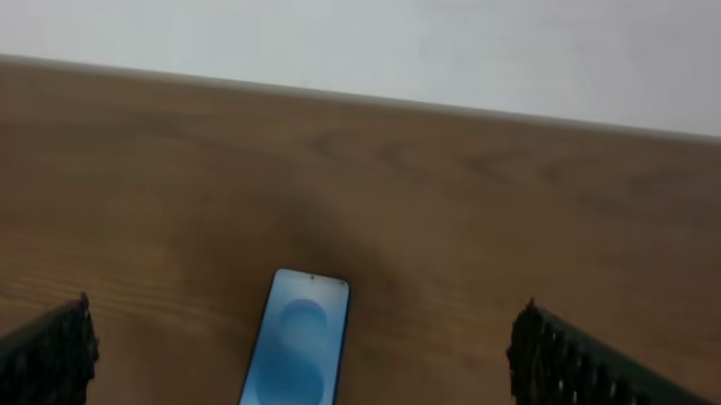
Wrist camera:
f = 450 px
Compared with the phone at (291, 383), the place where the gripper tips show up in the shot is higher.
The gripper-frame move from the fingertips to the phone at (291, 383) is 1.3cm left, 24.1cm down and 17.9cm forward.
